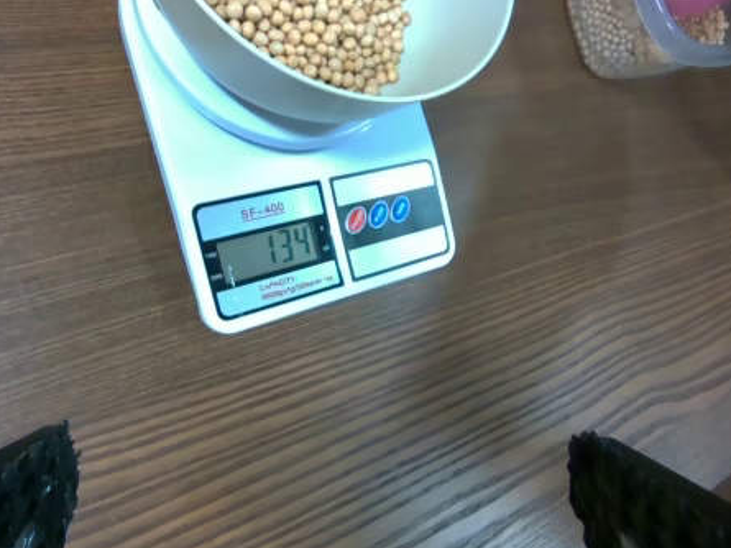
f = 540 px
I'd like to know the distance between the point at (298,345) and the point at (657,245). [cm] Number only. 31.1
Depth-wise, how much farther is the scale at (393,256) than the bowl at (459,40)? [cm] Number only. 4.2
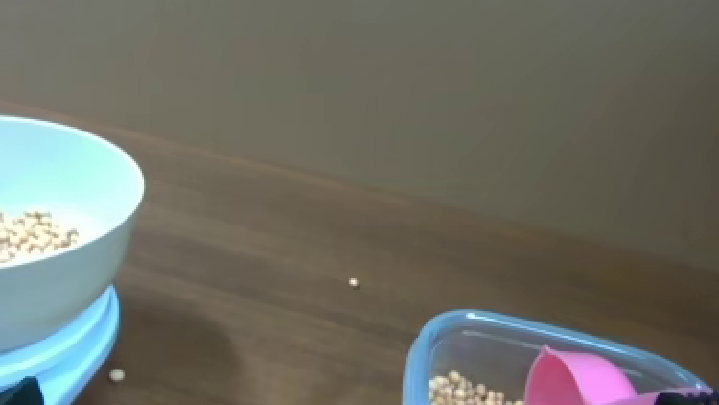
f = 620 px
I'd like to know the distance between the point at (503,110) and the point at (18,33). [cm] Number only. 49.7
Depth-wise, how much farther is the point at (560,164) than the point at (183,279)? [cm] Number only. 16.4
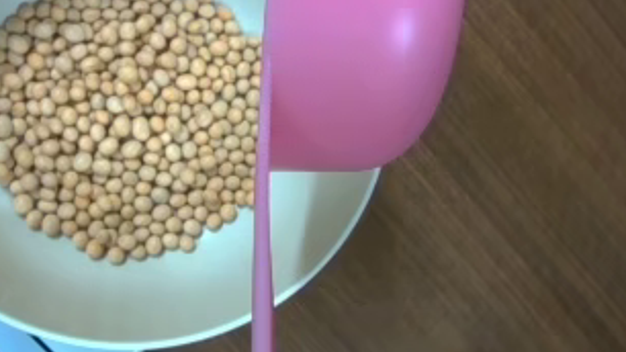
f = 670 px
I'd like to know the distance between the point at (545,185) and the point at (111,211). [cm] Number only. 23.0
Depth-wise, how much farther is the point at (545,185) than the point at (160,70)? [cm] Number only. 11.0
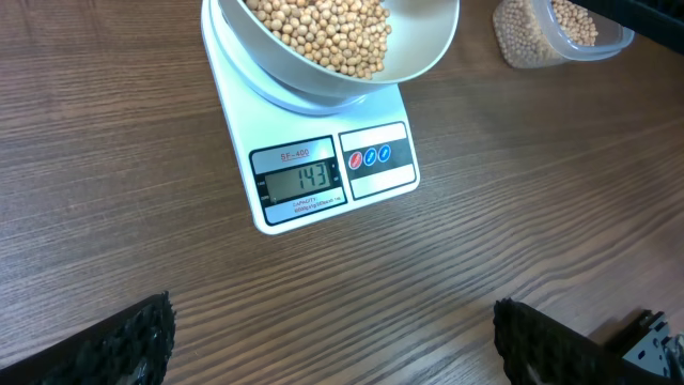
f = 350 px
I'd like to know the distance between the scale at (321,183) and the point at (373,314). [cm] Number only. 11.9
